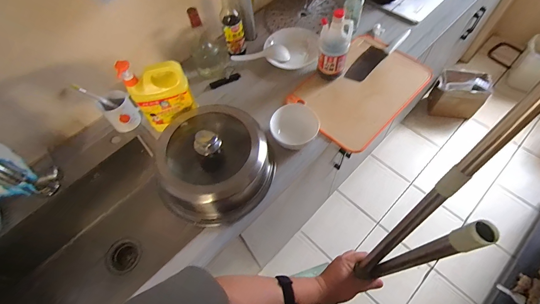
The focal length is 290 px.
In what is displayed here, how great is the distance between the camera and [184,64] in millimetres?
987

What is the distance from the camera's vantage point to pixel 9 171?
526mm

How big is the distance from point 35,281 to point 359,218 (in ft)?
4.24

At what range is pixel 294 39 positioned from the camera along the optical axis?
1021 mm

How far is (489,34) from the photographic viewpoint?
6.418 feet

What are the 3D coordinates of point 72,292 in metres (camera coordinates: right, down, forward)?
(-0.658, 0.469, 0.974)

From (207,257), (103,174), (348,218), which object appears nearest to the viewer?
(207,257)

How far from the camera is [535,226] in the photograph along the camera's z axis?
1324mm

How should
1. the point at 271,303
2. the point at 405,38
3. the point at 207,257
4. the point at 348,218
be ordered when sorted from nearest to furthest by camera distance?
the point at 271,303 < the point at 207,257 < the point at 405,38 < the point at 348,218

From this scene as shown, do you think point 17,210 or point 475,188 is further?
point 475,188

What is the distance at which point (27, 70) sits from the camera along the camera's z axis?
723 mm

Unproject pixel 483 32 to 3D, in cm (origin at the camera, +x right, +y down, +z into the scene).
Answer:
(123.2, -68.8, 168.8)

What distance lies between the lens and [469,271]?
130.5cm

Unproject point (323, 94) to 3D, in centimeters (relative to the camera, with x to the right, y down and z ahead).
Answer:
(17.0, -18.1, 92.1)

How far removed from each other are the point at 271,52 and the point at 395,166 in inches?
41.80

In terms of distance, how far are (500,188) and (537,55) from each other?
795 millimetres

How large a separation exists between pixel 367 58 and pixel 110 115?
0.81 metres

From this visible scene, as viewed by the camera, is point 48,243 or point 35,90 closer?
point 35,90

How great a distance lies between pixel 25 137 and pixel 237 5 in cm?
74.1

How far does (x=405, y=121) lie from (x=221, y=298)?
1.71 meters

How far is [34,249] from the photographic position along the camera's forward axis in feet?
2.86

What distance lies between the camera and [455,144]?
5.389 feet

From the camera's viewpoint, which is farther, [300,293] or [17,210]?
[17,210]
